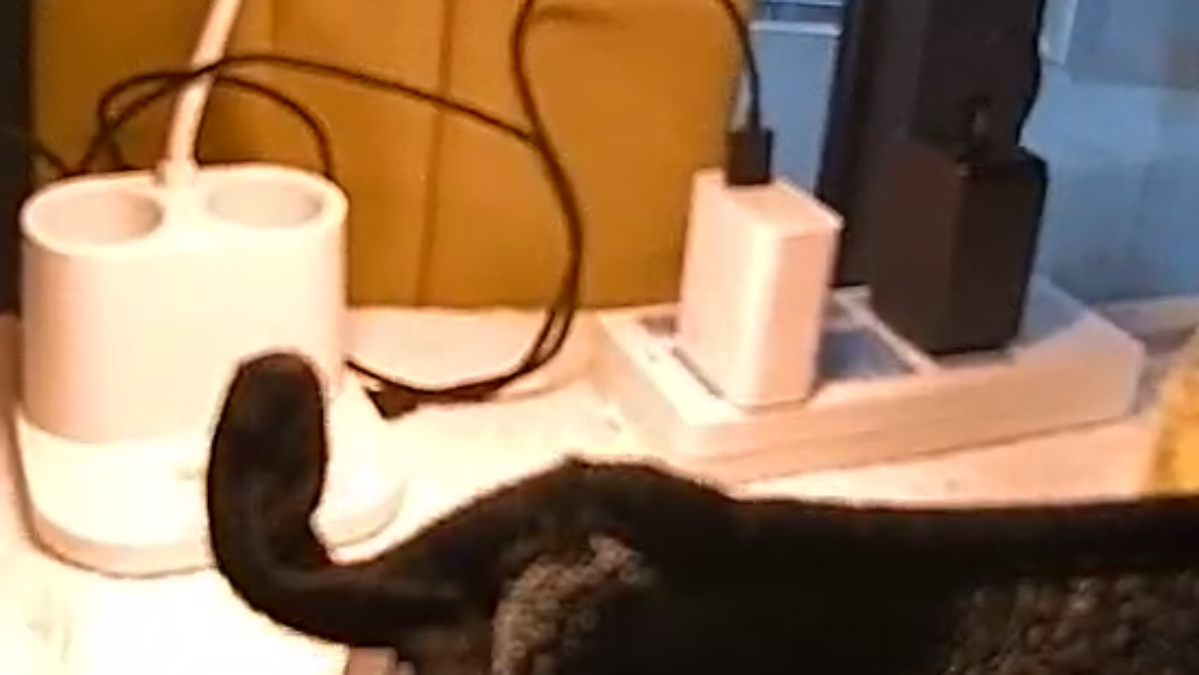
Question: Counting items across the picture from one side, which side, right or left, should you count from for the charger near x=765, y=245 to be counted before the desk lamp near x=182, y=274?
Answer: right

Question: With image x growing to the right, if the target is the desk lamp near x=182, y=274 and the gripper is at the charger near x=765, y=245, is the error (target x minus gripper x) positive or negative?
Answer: negative

